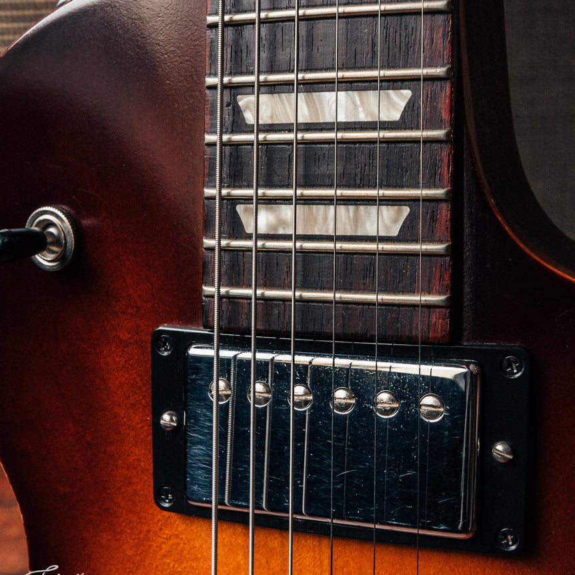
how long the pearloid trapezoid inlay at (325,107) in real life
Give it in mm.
38 mm

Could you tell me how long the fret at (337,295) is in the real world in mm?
57 mm

